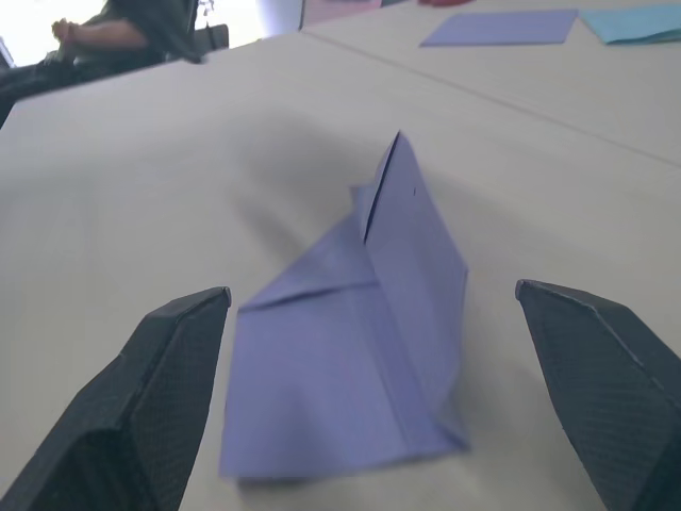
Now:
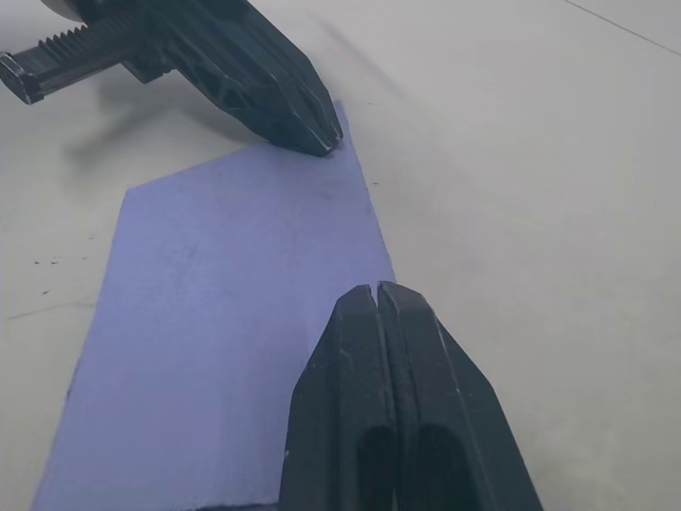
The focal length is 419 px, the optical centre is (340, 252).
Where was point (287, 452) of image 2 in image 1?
on the gripper
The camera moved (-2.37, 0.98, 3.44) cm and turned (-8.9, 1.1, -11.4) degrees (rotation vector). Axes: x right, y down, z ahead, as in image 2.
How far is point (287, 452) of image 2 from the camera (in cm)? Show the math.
In image 1: it moves with the camera, so can't triangulate
Depth ≈ 5.6 cm
